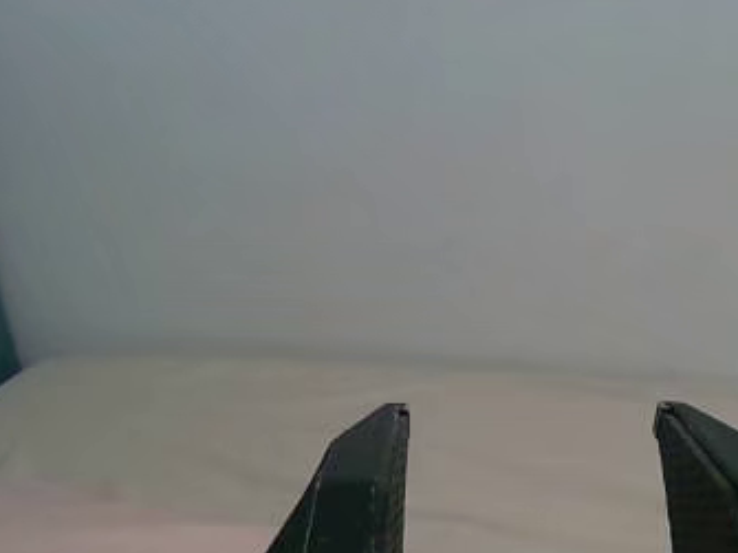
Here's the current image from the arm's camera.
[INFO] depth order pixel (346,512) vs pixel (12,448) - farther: pixel (12,448)
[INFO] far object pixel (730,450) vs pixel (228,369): pixel (228,369)
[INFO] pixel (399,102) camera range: 839 millimeters
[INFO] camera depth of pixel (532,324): 883 millimeters
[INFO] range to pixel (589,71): 788 millimeters
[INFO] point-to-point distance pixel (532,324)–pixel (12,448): 513 millimeters
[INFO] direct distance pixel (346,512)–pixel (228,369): 893 millimeters
